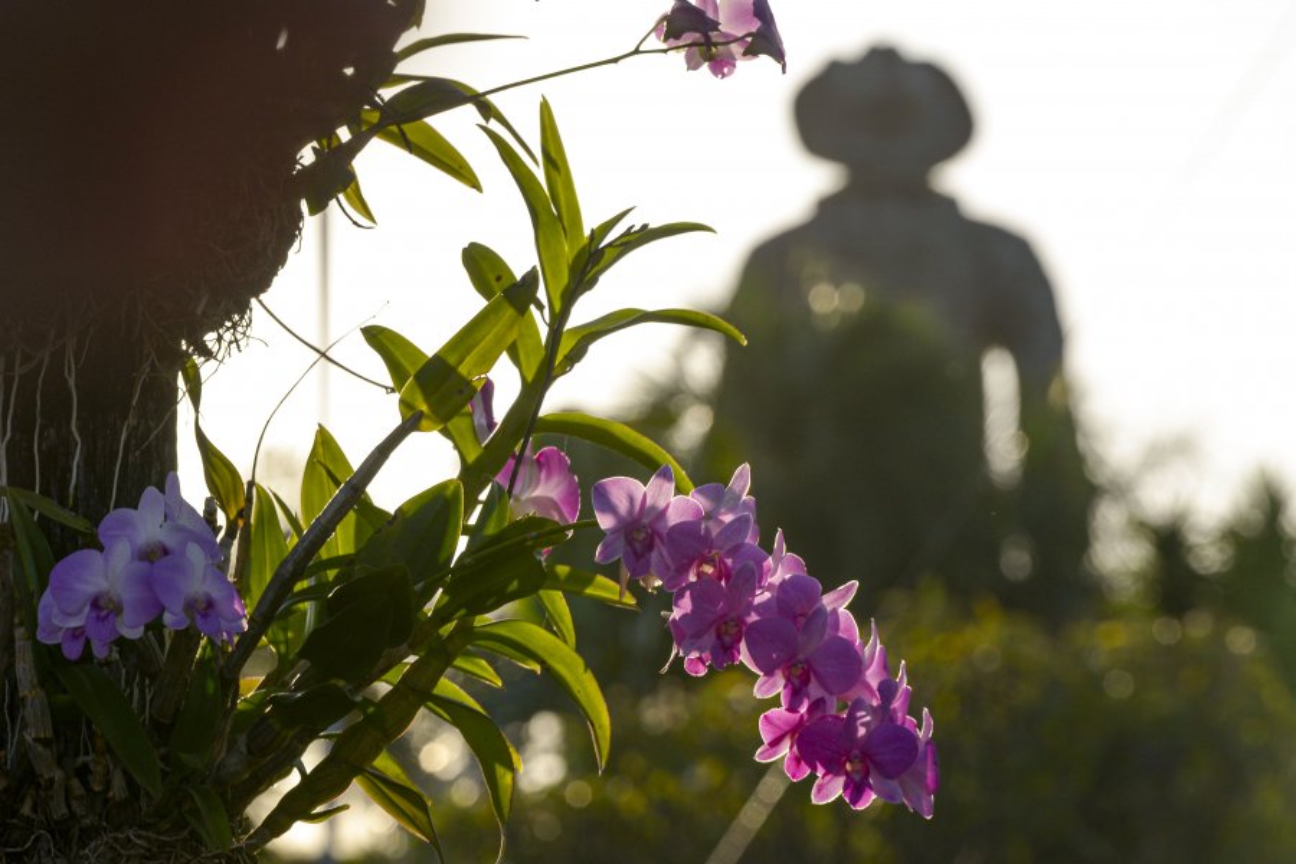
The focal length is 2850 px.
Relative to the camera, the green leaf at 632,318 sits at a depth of 1.84 m.
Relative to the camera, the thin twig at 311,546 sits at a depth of 1.67 m.
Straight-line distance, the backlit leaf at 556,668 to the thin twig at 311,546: 0.24 m.
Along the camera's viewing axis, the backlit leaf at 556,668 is 1.84 m out.
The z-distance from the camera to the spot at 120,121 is 1.68 m.
